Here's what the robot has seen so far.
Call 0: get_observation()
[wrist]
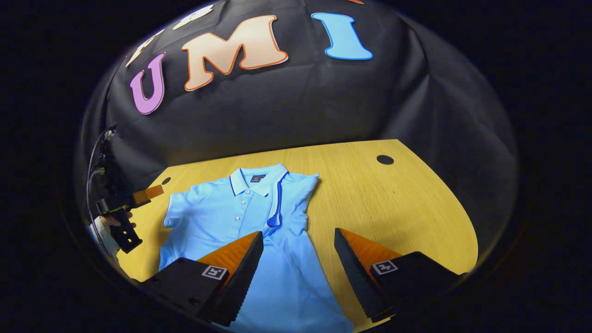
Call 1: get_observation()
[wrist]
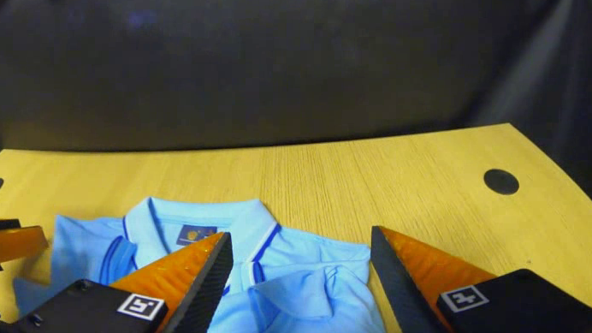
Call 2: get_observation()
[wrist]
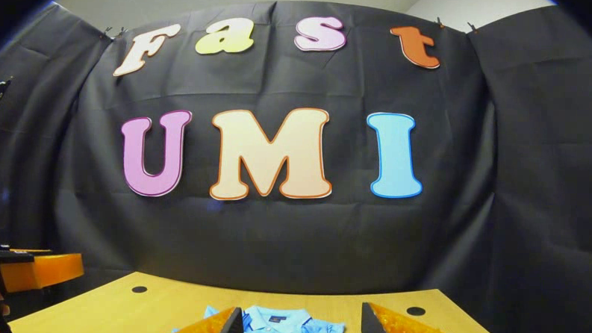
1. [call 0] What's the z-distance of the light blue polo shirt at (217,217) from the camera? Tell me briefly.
Around 29.0 cm.
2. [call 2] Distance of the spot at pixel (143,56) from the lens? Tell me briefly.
74.3 cm.
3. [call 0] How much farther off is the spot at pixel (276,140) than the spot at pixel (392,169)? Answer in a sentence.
The spot at pixel (276,140) is farther by 14.8 cm.
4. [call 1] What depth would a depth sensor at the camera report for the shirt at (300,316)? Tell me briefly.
Estimated at 18.3 cm.
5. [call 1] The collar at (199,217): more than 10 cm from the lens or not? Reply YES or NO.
YES
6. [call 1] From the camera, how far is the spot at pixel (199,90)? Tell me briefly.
Looks like 31.0 cm.
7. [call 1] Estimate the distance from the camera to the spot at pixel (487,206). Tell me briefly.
Close to 26.7 cm.
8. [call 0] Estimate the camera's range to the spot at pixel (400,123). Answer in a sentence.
The spot at pixel (400,123) sits about 48.5 cm away.
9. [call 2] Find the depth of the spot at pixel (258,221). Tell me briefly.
About 66.4 cm.
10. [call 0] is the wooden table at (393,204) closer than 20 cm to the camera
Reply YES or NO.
NO
